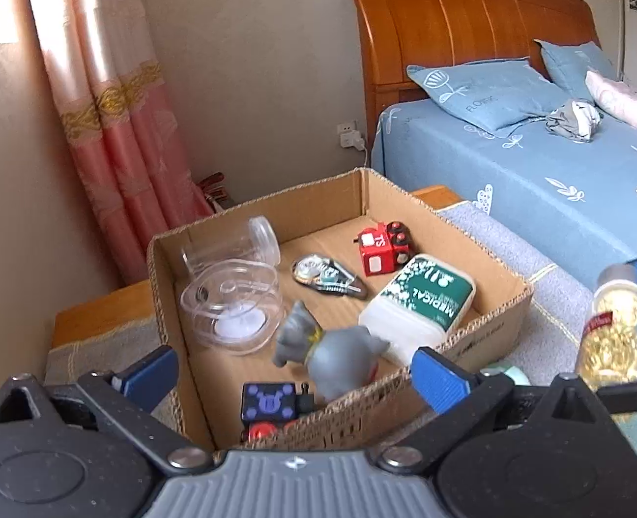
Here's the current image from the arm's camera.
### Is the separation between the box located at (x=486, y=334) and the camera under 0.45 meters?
Yes

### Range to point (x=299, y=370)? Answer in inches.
~10.8 inches

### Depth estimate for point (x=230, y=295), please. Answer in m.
~0.309 meters

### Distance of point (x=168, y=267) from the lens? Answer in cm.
~36.2 centimeters

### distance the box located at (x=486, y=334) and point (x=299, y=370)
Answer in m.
~0.142 meters

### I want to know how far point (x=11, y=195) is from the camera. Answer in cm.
~32.8 centimeters

